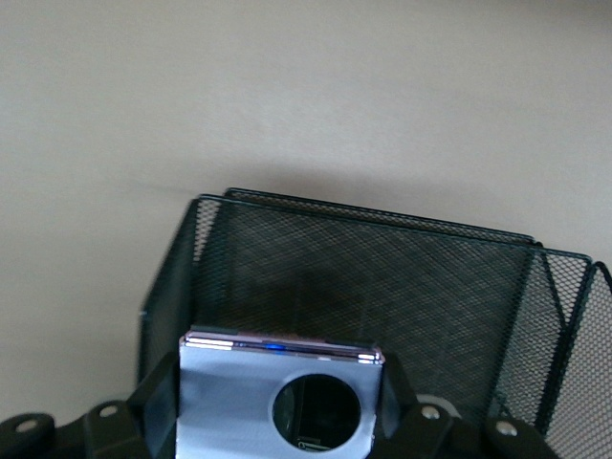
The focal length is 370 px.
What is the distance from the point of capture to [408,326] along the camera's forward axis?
0.298 metres

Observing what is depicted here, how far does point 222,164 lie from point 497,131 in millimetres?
208

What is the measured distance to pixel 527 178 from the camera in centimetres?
28.1

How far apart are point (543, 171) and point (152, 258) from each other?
310 mm

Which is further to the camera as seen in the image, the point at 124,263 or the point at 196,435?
the point at 124,263

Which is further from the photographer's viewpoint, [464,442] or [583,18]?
[583,18]

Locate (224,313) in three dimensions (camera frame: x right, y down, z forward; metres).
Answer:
(-0.067, 0.065, 0.295)

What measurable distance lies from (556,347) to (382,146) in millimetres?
179

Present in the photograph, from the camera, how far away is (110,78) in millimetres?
268

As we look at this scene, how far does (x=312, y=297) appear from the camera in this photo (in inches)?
11.54

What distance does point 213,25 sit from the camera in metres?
0.262

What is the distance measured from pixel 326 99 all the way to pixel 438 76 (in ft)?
0.273

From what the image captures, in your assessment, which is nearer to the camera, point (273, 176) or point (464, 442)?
point (464, 442)

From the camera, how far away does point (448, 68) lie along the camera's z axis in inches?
10.51

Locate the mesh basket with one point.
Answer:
(382, 278)

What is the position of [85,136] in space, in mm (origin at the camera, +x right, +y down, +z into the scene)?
(-167, -71, 275)

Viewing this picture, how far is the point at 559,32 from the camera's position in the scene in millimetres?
263

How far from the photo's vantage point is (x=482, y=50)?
0.265m

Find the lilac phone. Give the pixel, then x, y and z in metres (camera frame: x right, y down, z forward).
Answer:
(280, 404), at (-0.010, 0.064, 0.135)
